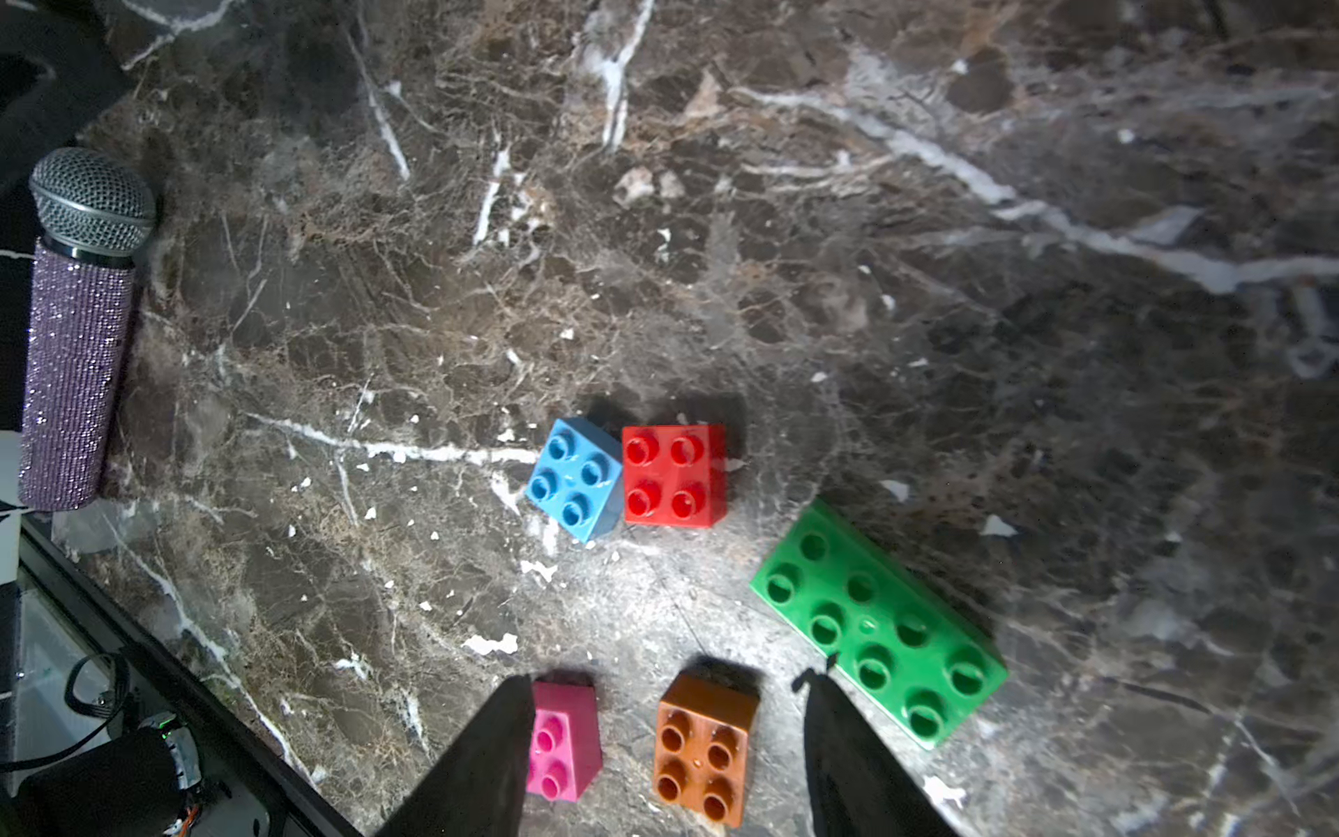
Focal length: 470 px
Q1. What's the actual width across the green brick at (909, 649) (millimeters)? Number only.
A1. 33

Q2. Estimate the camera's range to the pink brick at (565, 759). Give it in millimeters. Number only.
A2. 178

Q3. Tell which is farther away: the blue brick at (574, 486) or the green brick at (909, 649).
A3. blue brick

